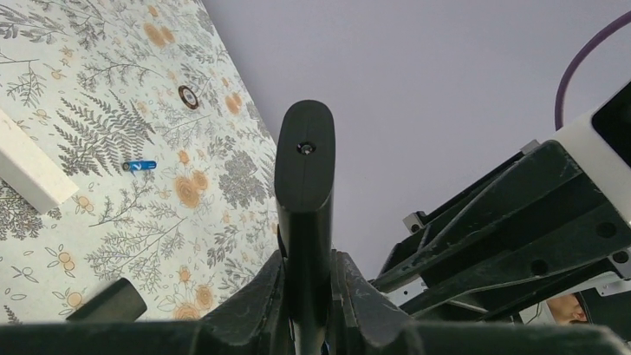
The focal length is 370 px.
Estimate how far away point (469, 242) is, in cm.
17.5
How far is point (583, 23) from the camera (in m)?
0.662
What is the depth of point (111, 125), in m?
0.418
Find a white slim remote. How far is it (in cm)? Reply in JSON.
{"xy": [3, 146], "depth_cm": 27.9}
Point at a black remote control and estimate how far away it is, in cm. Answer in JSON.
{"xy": [305, 169], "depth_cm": 8.6}
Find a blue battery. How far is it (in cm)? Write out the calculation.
Pixel: (139, 166)
Edge pixels: (122, 167), (156, 164)
Size in pixels = sqrt((156 - 122)^2 + (167 - 164)^2) = 34 px
Actual size: about 4.1 cm
Depth = focal length * actual size / size in pixels = 370 * 4.1 / 34 = 44.6 cm
